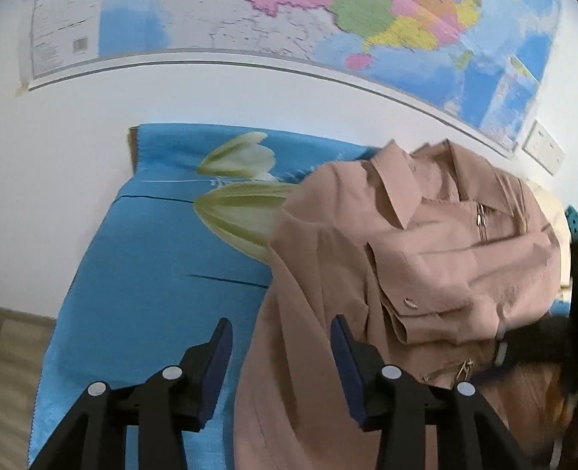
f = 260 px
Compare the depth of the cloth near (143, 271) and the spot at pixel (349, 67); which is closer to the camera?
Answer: cloth near (143, 271)
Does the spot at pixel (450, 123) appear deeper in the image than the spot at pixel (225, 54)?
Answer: Yes.
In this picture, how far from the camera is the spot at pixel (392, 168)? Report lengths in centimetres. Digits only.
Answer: 33.7
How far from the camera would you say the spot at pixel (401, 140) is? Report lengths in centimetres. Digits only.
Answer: 39.4
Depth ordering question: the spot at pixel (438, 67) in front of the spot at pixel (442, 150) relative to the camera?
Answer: Yes.
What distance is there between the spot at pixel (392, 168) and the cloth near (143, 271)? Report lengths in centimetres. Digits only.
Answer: 32.2
